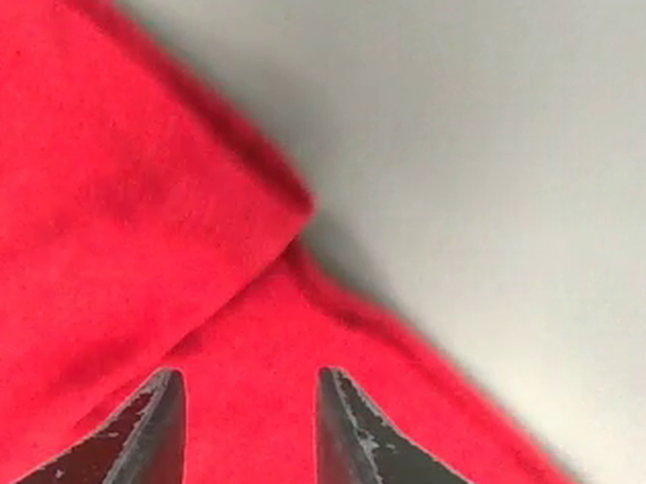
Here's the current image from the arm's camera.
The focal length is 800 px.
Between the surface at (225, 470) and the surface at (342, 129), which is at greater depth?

the surface at (225, 470)

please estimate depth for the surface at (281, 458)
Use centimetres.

approximately 20.6 cm

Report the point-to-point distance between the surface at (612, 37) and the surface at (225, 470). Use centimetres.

approximately 13.9 cm

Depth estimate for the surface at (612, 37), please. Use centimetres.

approximately 15.9 cm

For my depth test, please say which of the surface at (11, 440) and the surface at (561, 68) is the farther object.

the surface at (11, 440)

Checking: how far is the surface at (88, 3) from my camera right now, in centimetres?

approximately 17.8 cm

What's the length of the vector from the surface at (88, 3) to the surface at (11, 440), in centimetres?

approximately 12.1 cm

